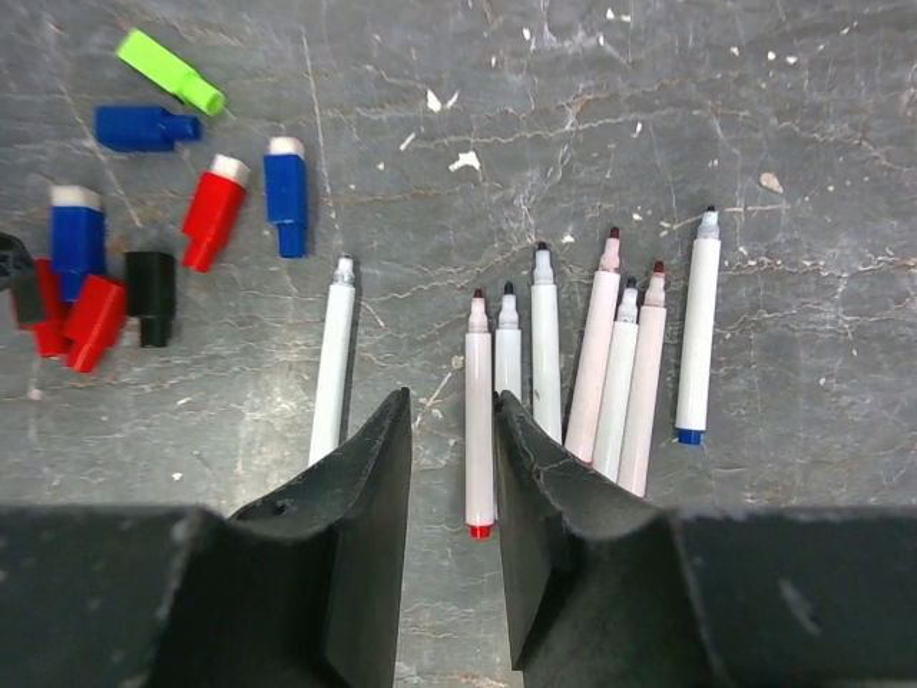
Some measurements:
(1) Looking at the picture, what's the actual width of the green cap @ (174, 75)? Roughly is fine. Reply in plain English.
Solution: Close to 12 mm.
